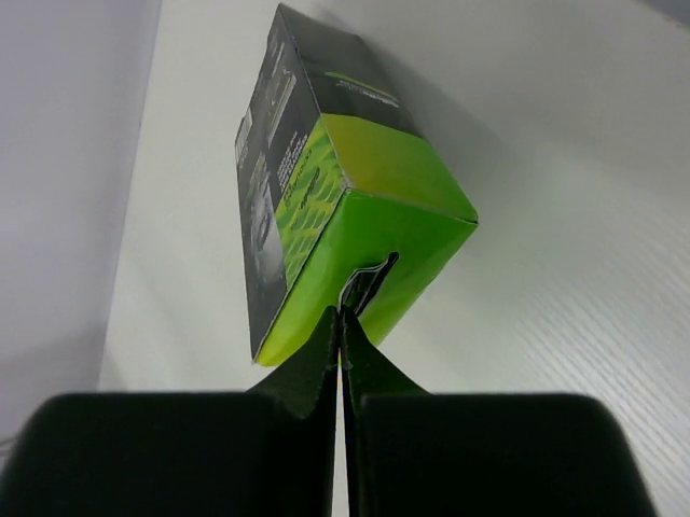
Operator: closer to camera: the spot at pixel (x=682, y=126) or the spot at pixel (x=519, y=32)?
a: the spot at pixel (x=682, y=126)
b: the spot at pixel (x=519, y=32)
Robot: a
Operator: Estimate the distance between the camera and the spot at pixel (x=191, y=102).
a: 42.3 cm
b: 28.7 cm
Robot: a
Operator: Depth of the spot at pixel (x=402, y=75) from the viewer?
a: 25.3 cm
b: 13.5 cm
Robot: a
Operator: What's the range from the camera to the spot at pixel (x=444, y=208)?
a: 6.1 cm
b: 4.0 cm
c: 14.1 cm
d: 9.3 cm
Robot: c
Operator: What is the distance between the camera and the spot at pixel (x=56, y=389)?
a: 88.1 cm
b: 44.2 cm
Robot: a
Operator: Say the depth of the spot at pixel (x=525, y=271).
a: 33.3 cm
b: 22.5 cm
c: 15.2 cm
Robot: b
